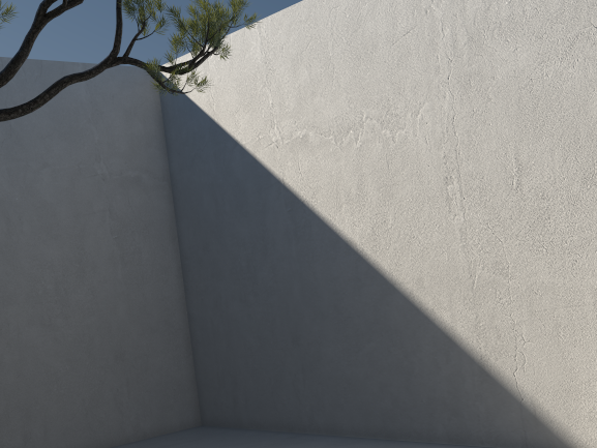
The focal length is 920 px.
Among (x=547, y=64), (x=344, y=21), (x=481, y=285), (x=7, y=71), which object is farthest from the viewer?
(x=344, y=21)

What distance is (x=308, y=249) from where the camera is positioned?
19.5 ft

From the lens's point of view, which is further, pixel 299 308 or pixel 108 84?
pixel 108 84

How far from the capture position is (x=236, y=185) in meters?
6.48

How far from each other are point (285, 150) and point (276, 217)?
1.48 feet

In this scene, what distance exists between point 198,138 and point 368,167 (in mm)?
1751

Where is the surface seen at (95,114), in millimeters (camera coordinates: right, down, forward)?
(-1458, -781, 6753)

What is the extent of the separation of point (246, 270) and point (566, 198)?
2.62 metres

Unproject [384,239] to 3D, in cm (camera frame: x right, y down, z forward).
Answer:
(51, 9, 543)

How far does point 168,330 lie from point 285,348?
115 centimetres

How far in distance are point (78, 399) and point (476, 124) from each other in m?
3.38

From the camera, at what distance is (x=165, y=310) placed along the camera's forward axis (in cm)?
691

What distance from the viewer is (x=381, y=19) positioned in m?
5.37

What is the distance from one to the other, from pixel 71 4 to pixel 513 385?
10.4 ft

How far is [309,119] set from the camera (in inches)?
231

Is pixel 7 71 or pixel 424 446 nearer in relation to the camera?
pixel 7 71

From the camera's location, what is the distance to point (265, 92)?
618 centimetres

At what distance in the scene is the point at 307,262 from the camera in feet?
19.5

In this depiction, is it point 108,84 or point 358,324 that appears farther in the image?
point 108,84

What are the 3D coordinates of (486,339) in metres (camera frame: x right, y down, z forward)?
(1.02, 0.62, 4.89)

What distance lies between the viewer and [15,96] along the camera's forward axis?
6.37 meters

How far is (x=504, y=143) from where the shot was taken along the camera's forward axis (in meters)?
4.76

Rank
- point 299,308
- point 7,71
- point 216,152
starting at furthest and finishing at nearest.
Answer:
point 216,152 → point 299,308 → point 7,71
